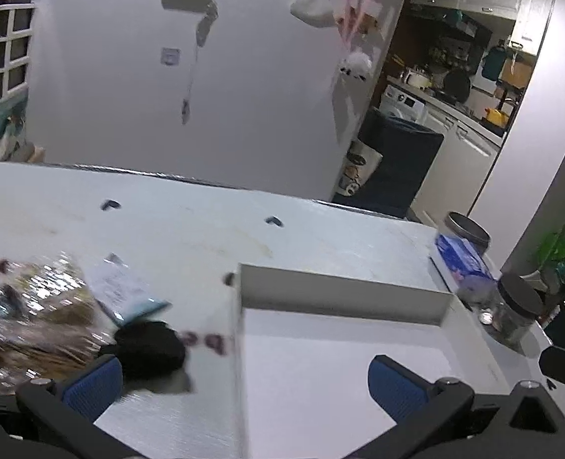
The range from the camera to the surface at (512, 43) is 171 cm.
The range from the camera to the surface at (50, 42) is 91 cm.
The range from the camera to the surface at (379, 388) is 12 cm.
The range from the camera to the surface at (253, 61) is 109 cm.
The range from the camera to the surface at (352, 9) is 102 cm.
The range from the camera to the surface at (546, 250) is 156 cm.
